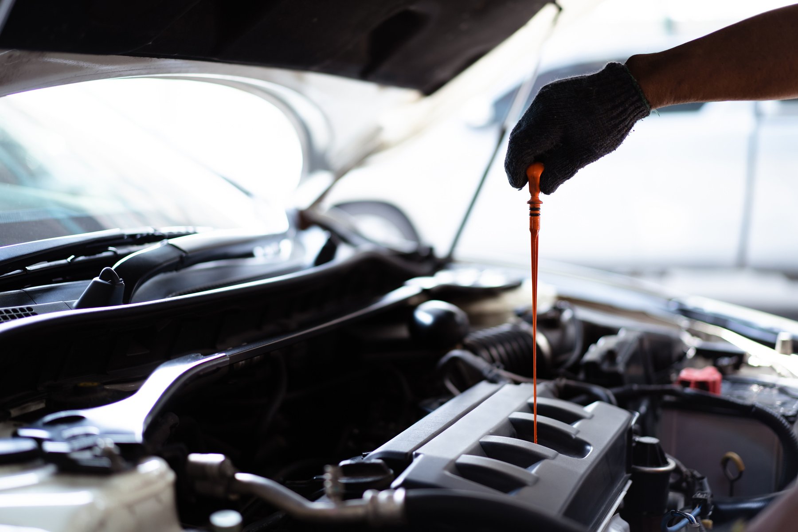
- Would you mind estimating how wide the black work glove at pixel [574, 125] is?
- approximately 8.2cm
